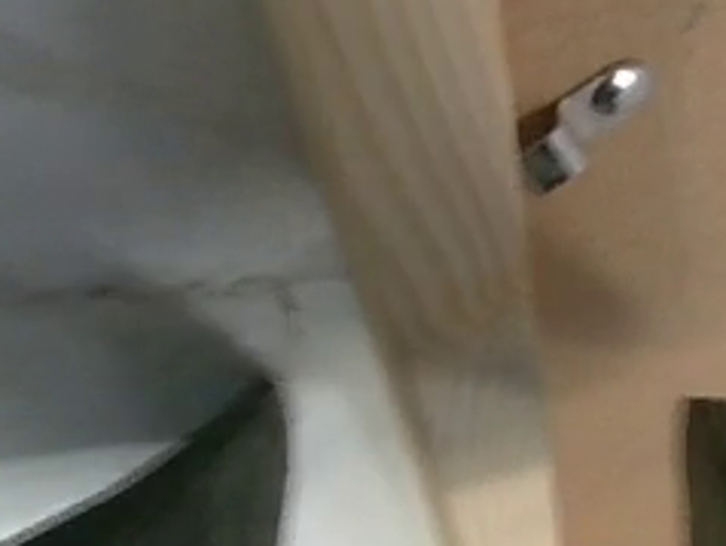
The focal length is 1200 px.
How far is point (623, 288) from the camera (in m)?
0.154
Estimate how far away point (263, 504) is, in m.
0.135
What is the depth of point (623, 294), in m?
0.155
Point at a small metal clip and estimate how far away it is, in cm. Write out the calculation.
Pixel: (599, 105)
Opposite edges: (528, 184), (638, 61)
Apparent size = √((638 - 528)² + (184 - 61)²) = 165 px
Real size ≈ 1.7 cm
Distance from the camera = focal length × real size / apparent size = 1200 × 1.7 / 165 = 12.4 cm
